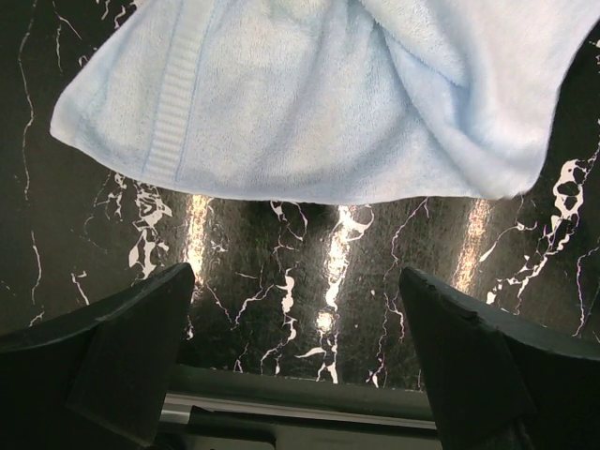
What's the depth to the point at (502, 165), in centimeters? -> 21.9
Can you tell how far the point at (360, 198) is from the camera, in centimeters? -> 24.9
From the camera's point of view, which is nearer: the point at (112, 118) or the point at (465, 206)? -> point at (112, 118)
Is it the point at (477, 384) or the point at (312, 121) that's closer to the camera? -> point at (477, 384)
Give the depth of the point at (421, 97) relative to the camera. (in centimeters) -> 22.4
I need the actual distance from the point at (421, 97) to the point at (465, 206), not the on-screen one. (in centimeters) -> 8.9
